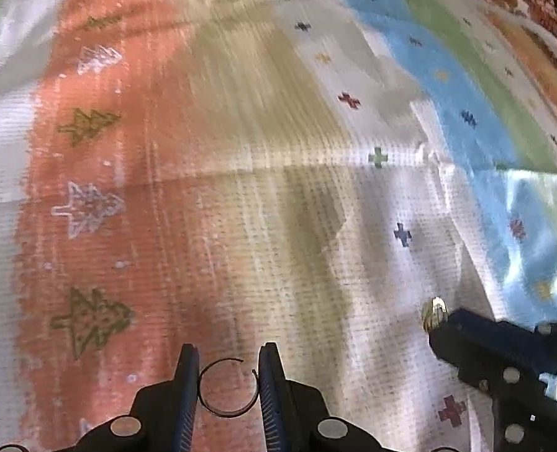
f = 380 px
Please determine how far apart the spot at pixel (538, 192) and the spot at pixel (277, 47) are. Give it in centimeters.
28.8 cm.
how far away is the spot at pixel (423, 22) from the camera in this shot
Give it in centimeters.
43.3 cm.
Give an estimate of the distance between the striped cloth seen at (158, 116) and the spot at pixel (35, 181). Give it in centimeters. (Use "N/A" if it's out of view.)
9.2 cm.
